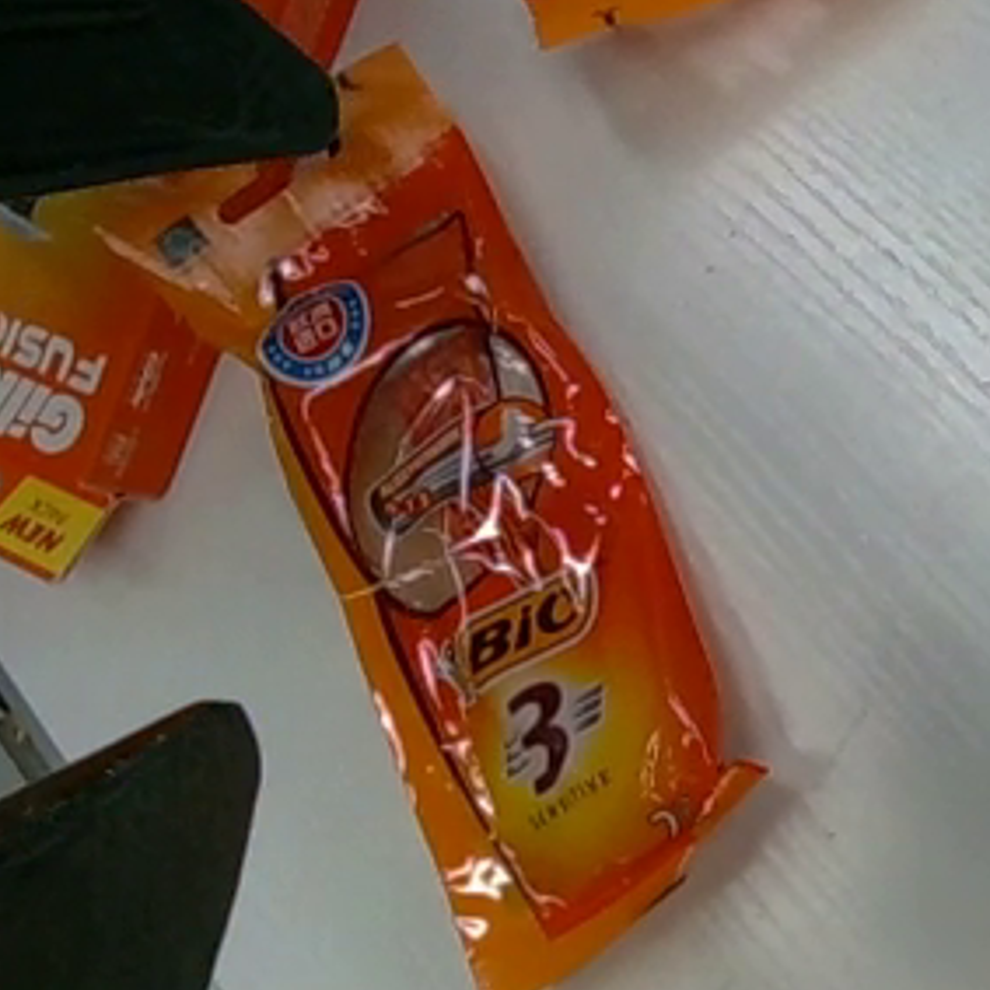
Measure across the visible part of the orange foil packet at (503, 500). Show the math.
Real span ≈ 6.8 cm
Opposite edges: (335, 583), (631, 439)
Span in pixels = √((631 - 335)² + (583 - 439)²) = 329 px
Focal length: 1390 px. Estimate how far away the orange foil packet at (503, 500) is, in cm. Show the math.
Depth = focal length · real span / span in pixels = 1390 · 6.8 / 329 = 28.7 cm
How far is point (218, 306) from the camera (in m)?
0.28
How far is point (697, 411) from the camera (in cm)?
27.5
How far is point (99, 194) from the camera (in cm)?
28.4
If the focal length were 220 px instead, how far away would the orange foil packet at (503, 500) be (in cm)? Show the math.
Depth = focal length · real span / span in pixels = 220 · 6.8 / 329 = 4.5 cm
